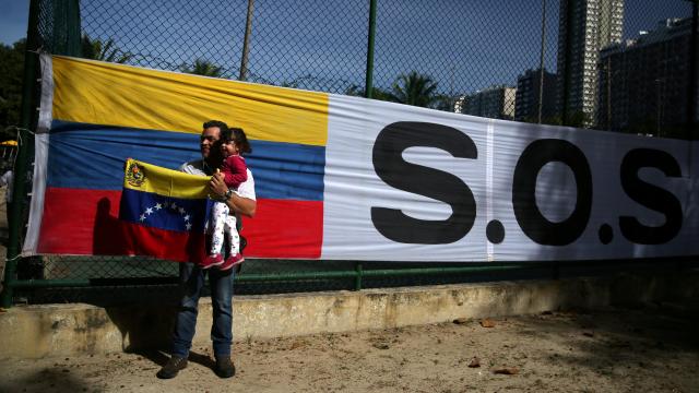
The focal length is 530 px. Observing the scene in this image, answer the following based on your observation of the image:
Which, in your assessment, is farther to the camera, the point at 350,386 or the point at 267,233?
the point at 267,233

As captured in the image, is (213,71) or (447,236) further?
(447,236)

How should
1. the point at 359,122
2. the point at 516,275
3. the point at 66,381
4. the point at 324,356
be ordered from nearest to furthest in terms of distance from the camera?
1. the point at 66,381
2. the point at 324,356
3. the point at 359,122
4. the point at 516,275

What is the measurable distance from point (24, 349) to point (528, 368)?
3.57 m

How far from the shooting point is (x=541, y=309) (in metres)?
5.82

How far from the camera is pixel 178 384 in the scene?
343cm

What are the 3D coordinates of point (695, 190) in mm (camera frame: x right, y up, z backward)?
(4525, 79, -7000)

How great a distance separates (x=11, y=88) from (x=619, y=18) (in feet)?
162

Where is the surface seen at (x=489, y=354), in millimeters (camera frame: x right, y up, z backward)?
(1138, -1280, -4336)

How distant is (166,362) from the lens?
3.78 metres

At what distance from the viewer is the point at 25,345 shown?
3.59 m

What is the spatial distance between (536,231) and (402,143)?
1.94 m

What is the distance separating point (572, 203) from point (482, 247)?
4.52 feet

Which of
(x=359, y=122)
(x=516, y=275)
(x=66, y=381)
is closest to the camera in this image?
(x=66, y=381)

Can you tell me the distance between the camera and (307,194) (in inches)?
183

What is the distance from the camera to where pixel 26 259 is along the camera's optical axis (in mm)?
4027

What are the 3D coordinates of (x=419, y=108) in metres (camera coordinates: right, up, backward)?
(0.68, 0.85, -5.18)

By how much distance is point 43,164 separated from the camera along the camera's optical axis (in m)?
3.77

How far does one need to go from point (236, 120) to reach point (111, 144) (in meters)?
0.96

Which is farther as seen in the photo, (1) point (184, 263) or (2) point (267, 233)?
(2) point (267, 233)

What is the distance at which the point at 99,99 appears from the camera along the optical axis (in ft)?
12.8

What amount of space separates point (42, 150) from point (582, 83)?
5.84 meters

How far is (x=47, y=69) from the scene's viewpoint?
3730 mm
